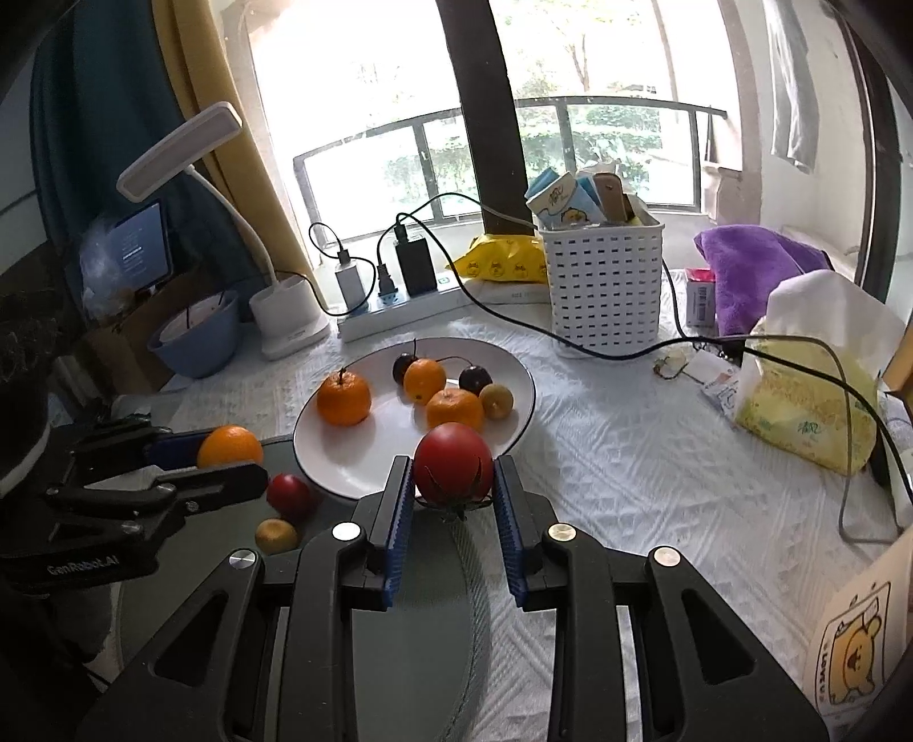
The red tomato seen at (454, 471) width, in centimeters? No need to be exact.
3
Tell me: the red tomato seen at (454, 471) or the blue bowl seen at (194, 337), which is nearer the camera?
red tomato
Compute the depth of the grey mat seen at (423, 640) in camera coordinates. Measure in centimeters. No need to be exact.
14
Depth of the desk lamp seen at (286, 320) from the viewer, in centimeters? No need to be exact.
44
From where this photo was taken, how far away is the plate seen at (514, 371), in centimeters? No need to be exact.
26
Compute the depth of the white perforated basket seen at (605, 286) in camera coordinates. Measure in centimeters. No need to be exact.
25
